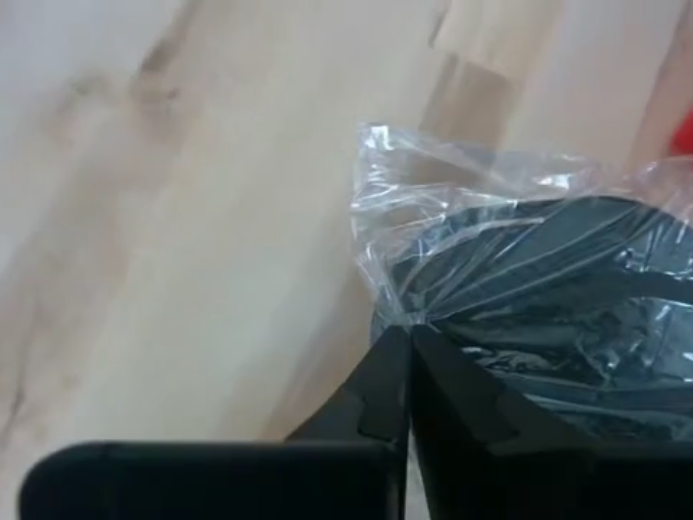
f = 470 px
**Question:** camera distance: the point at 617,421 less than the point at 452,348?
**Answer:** no

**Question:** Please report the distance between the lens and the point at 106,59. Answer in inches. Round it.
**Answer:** ~7 inches

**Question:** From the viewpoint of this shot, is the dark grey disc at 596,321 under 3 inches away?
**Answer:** no

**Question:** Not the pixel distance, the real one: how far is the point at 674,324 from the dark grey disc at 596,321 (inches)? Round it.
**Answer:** ~1 inch

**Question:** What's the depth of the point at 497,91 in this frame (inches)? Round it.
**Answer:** ~7 inches

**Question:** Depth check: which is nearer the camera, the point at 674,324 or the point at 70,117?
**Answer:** the point at 674,324

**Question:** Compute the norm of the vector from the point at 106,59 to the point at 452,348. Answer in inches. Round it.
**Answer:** ~6 inches

